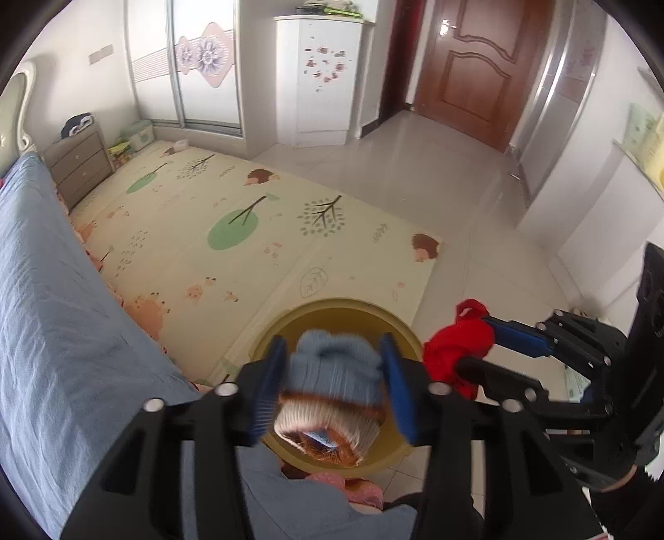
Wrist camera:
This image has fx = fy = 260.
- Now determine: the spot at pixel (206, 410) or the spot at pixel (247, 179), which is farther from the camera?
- The spot at pixel (247, 179)
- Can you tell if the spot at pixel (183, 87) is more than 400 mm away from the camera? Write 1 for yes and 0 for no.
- 1
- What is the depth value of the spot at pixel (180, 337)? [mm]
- Roughly 602 mm
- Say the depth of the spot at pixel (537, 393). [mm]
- Roughly 90 mm
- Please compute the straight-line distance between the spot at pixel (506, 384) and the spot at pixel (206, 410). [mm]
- Roughly 138 mm
